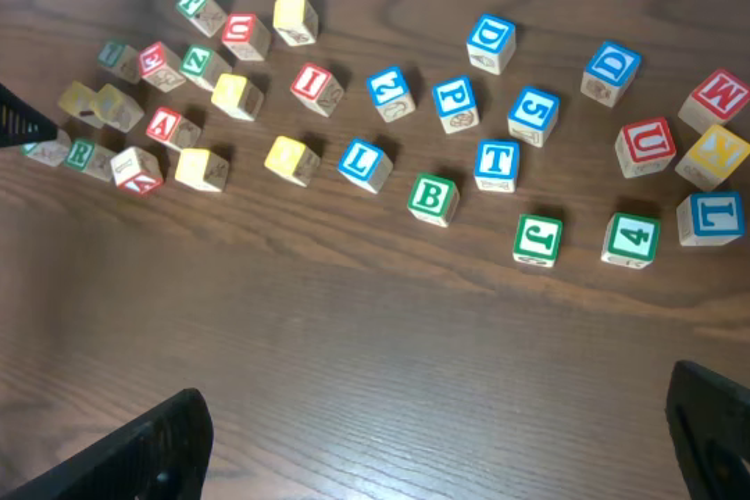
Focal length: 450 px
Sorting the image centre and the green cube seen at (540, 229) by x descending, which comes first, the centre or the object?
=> the object
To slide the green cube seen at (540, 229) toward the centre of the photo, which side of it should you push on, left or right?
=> right
